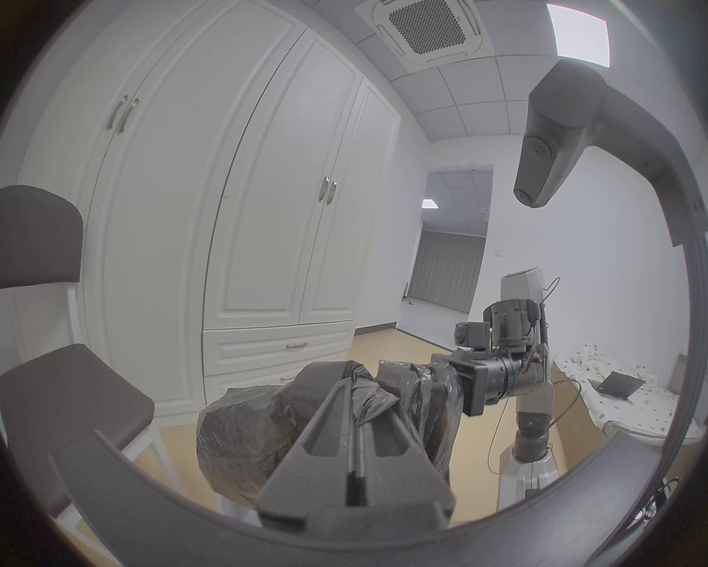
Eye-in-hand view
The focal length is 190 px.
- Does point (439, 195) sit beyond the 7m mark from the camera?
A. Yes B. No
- B
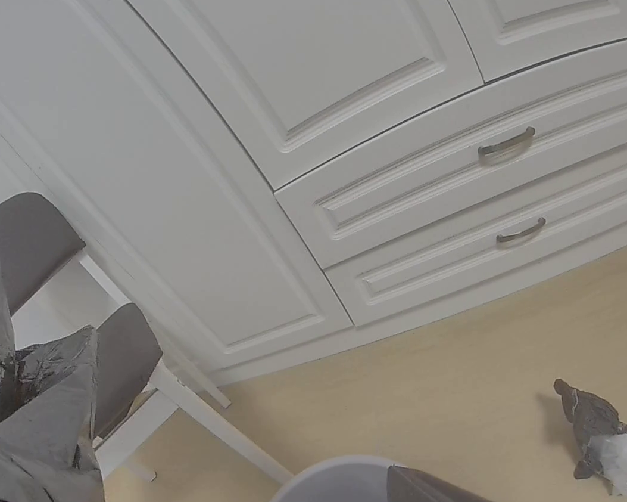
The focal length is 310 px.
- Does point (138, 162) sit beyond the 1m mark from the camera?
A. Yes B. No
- B
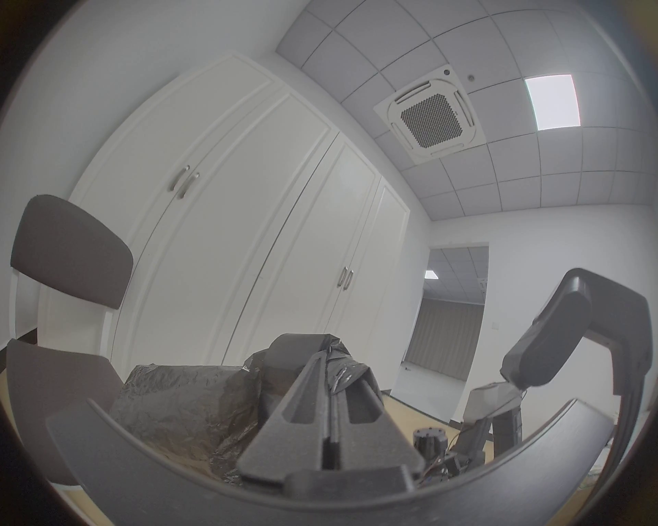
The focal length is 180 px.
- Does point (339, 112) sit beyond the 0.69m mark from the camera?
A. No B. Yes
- B
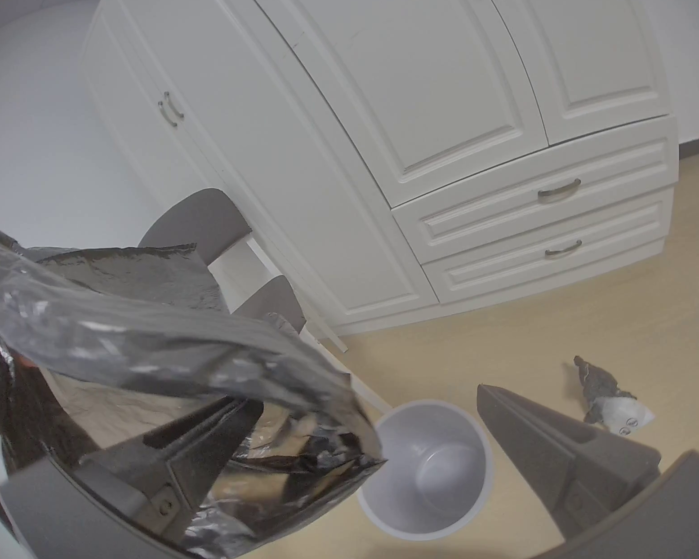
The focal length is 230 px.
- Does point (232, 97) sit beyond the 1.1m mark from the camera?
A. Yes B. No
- B
